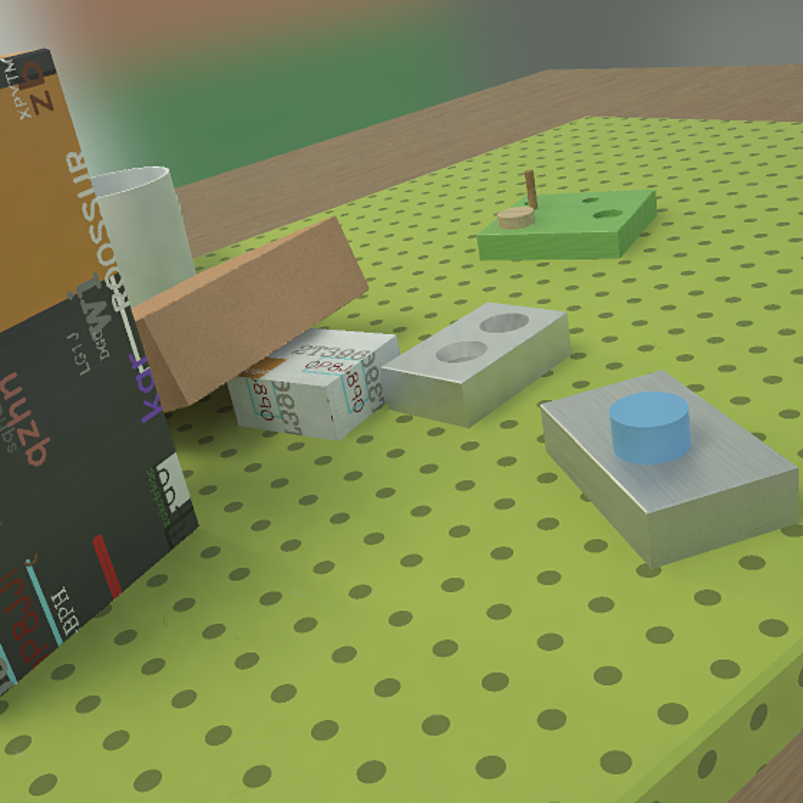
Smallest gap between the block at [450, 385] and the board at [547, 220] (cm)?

approx. 11.3 cm

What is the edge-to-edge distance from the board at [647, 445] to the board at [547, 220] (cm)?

approx. 18.9 cm

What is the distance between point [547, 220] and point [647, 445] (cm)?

approx. 29.8 cm

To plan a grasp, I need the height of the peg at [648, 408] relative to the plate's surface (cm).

approx. 1.3 cm

